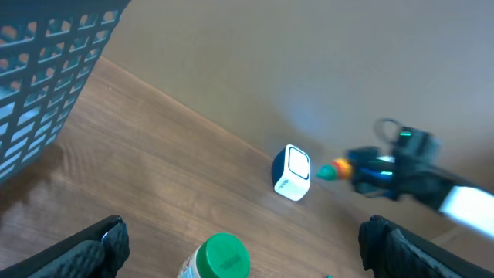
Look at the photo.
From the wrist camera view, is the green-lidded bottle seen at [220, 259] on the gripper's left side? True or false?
true
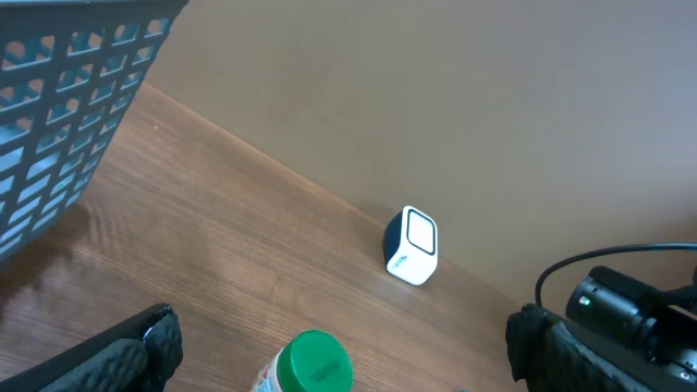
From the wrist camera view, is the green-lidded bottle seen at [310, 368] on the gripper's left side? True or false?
true
